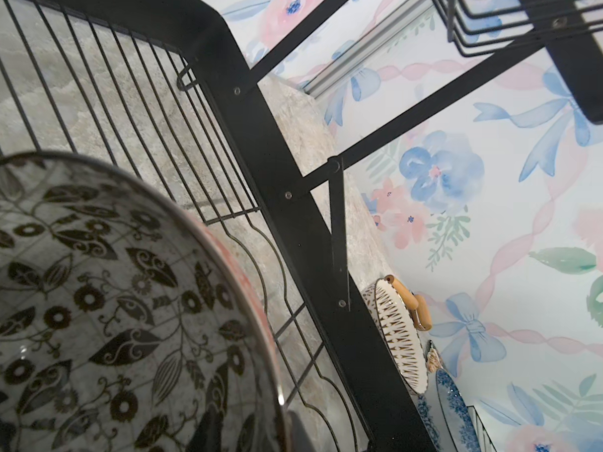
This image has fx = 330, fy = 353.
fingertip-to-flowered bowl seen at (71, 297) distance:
7.5 cm
